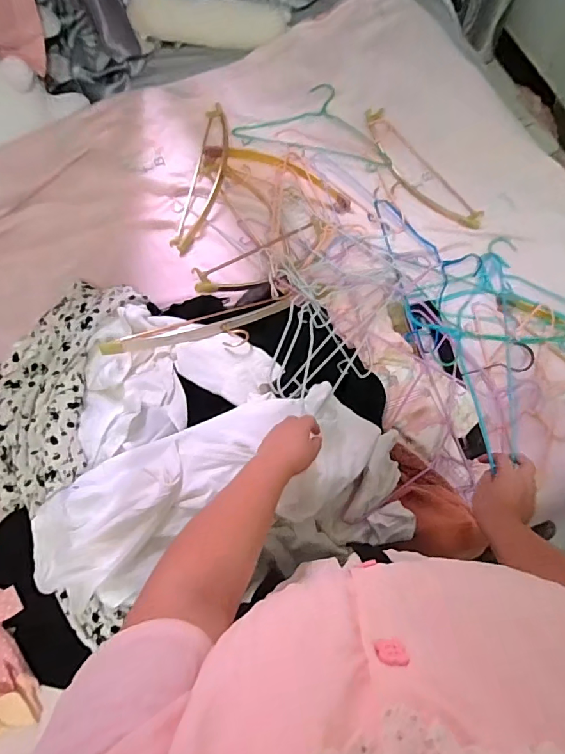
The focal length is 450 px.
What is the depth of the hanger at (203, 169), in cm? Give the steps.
Endpoints: (223, 110), (180, 256)
Physical size ≈ 35.6 cm
Apparent size = √((223 − 180)² + (256 − 110)²) = 152 px
Depth = focal length × physical size / apparent size = 450 × 35.6 / 152 = 105.4 cm
